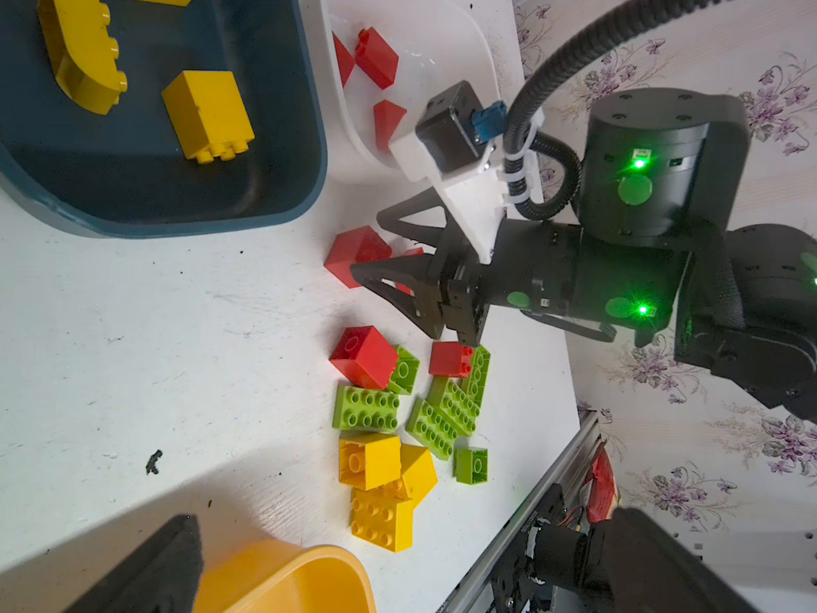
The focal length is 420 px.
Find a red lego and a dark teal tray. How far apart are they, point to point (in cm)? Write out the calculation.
Red lego: at (364, 357), depth ≈ 32.3 cm
Dark teal tray: at (102, 175), depth ≈ 22.8 cm
Gap across the image ≈ 16.9 cm
Depth gap = 32.3 − 22.8 = 9.5 cm
Straight-line distance = √(gap across the image² + depth gap²) = √(16.9² + 9.5²) = 19.4 cm
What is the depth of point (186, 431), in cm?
25.0
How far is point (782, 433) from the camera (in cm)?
62.4
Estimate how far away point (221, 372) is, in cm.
26.9
